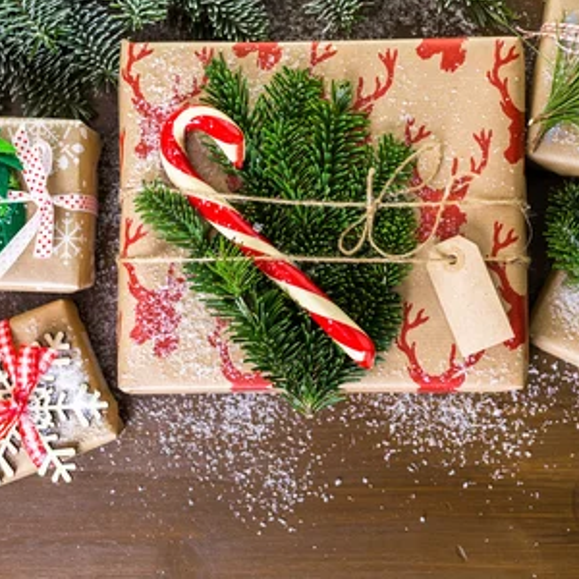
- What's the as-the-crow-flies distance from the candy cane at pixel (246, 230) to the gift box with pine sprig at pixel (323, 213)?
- 5 cm
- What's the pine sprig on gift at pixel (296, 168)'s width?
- 15 cm
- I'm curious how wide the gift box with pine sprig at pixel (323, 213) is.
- 26 cm
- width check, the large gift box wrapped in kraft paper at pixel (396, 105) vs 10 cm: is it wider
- Yes
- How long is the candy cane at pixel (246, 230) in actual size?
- 19 cm
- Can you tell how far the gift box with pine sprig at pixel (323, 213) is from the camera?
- 76 cm
